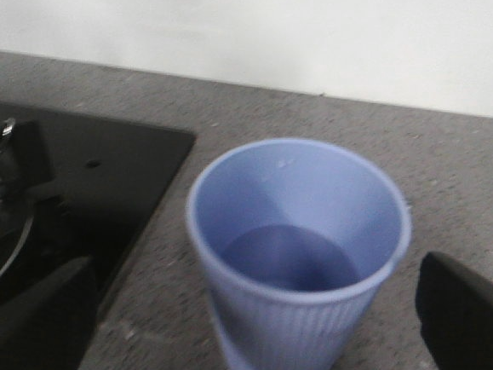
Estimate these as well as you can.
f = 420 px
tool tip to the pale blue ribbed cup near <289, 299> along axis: 0.012 metres
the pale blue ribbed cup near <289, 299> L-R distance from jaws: 0.008 metres to the right
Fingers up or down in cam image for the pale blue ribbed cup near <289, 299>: down
